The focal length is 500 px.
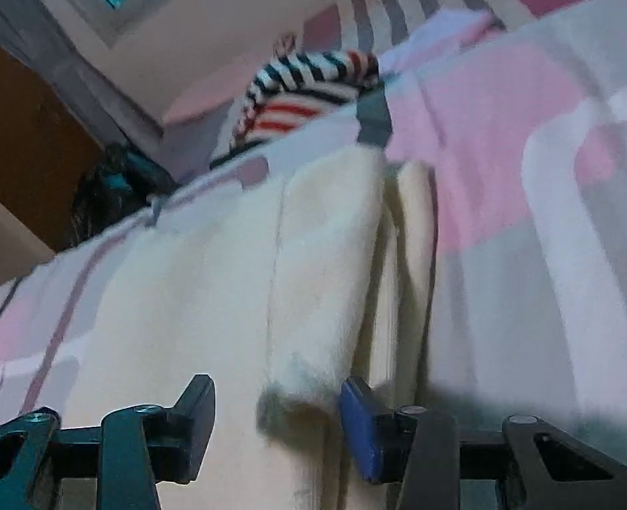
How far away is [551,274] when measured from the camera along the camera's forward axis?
0.602ft

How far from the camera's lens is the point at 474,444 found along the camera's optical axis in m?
0.084

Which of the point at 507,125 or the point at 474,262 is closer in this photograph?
the point at 474,262

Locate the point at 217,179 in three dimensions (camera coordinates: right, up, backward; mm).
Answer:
(-84, 67, -433)

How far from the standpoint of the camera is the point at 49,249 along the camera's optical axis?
2.575m

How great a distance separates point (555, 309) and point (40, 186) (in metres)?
2.595

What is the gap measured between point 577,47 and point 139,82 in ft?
6.464

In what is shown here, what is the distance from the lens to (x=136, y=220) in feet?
1.616

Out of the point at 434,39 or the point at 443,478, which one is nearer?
the point at 443,478

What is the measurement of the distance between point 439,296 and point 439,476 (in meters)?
0.144

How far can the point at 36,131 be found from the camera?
6.718 feet

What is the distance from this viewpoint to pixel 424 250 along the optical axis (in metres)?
0.228

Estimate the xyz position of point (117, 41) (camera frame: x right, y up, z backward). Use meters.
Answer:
(-0.787, 0.880, -1.806)

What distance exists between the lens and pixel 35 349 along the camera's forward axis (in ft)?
1.431

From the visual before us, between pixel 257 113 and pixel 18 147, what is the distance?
72.50 inches

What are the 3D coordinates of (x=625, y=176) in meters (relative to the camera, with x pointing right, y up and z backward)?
(0.139, 0.035, -0.189)

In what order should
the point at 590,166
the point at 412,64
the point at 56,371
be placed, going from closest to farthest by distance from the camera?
the point at 590,166
the point at 56,371
the point at 412,64

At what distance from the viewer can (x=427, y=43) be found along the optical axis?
911 millimetres

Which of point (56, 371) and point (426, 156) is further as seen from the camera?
point (56, 371)

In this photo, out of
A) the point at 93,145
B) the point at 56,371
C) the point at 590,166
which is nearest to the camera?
the point at 590,166

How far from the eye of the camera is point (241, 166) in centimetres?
42.5

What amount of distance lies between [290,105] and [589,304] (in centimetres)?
72.7

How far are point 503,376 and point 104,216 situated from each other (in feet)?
2.975
